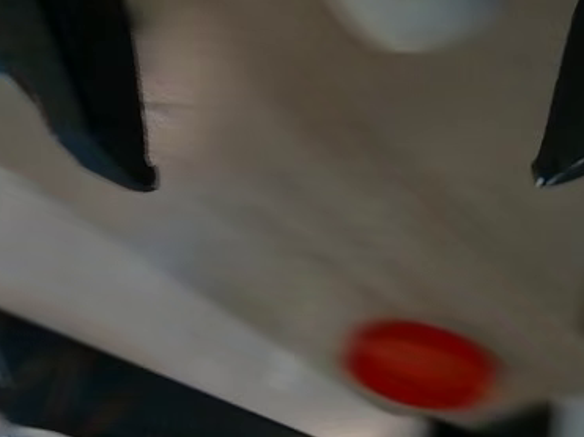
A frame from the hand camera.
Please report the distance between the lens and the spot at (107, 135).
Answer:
8.4 cm.
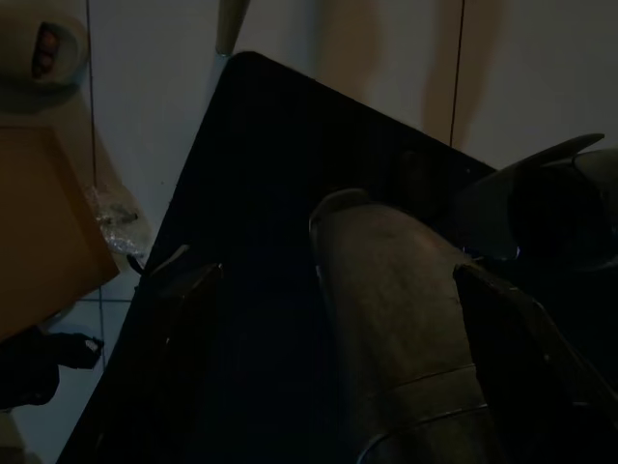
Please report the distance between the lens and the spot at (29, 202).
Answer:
46.2 cm.
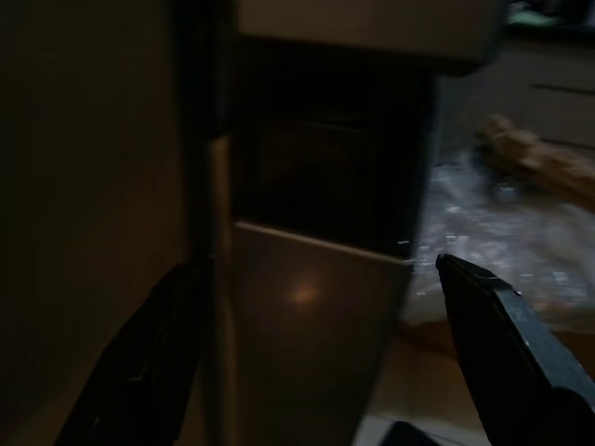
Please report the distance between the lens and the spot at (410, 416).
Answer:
91.7 cm.
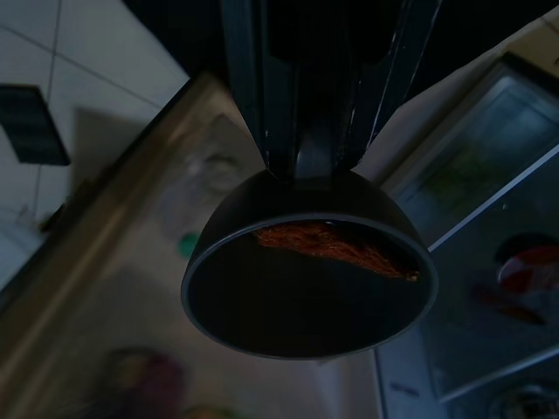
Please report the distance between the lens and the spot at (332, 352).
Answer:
15.6 cm.
